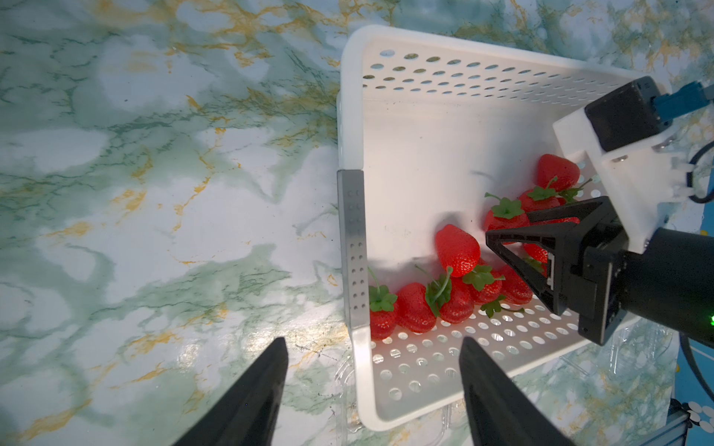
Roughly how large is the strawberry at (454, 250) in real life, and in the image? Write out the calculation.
True span ≈ 3.6 cm
Edges: (441, 264), (470, 235)
Apparent span = √((470 − 441)² + (264 − 235)²) = 41 px
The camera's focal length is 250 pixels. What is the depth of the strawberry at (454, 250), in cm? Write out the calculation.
Distance = focal length × true span / apparent span = 250 × 3.6 / 41 = 22.0 cm
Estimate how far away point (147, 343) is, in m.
0.173
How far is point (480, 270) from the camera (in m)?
0.234
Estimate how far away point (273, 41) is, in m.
0.179
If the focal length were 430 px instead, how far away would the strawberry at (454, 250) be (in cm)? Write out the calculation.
Distance = focal length × true span / apparent span = 430 × 3.6 / 41 = 37.8 cm
